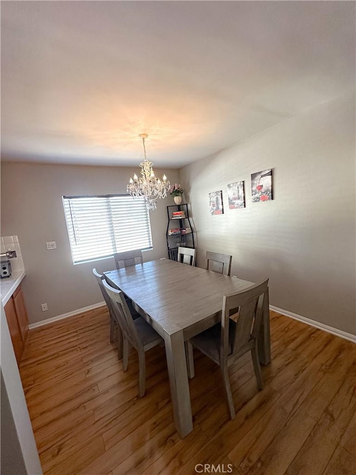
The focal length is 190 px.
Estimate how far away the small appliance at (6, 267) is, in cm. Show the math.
Opposite edges: (6, 258), (6, 278)
Physical size: about 27.0 cm
Apparent size = 278 - 258 = 20 px
Distance = focal length * physical size / apparent size = 190 * 27.0 / 20 = 256.5 cm
